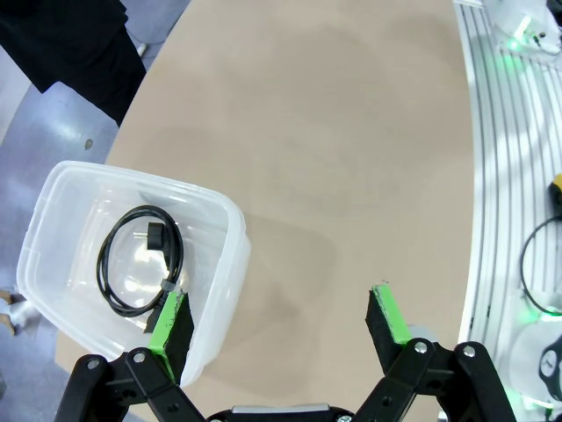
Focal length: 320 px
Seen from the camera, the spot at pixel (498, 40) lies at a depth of 58 cm.
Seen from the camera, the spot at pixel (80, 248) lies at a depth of 45 cm.
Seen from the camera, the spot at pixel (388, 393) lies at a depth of 7 cm.
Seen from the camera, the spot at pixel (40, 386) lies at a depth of 136 cm.
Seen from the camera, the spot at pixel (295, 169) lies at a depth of 43 cm.
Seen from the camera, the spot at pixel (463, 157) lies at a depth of 39 cm.
